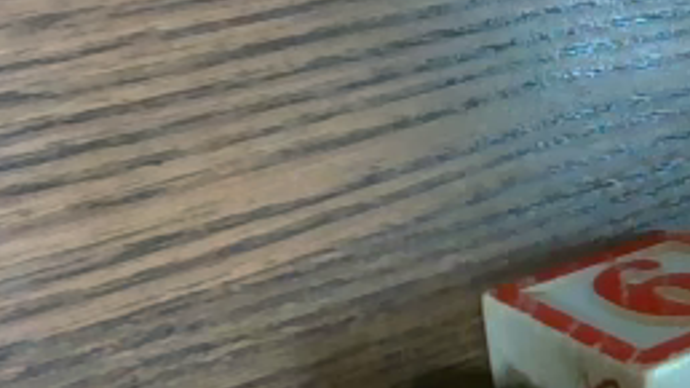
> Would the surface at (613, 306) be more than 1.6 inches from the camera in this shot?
yep
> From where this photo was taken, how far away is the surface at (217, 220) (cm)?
9.2 centimetres
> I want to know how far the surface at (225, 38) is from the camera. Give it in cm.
8.9 centimetres
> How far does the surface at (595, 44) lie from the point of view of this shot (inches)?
4.0 inches
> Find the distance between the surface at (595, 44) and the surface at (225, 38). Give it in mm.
44 millimetres
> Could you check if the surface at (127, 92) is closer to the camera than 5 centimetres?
nope
